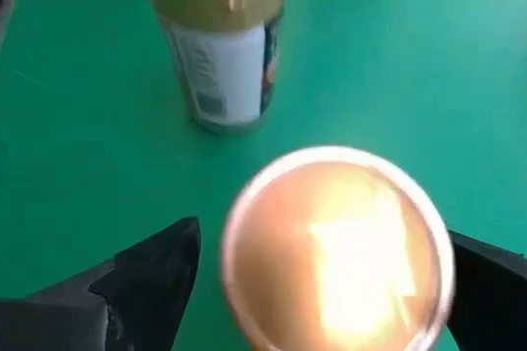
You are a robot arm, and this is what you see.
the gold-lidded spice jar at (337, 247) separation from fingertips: 0.031 meters
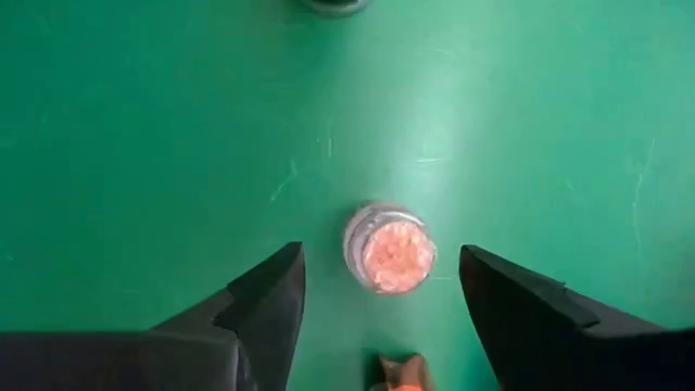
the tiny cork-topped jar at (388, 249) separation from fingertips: 0.046 meters
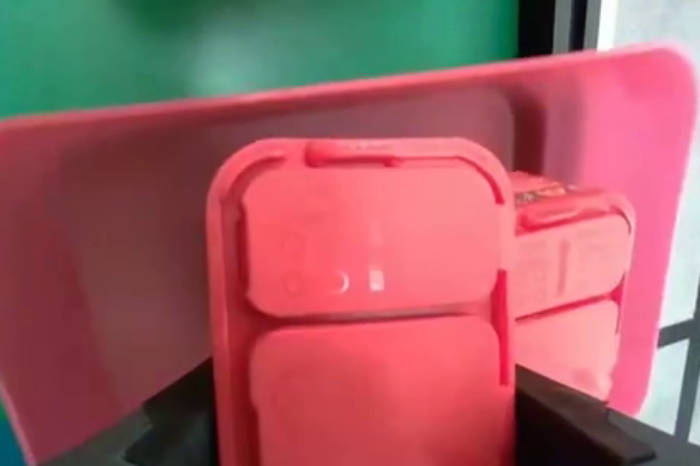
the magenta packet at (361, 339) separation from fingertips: 0.039 meters
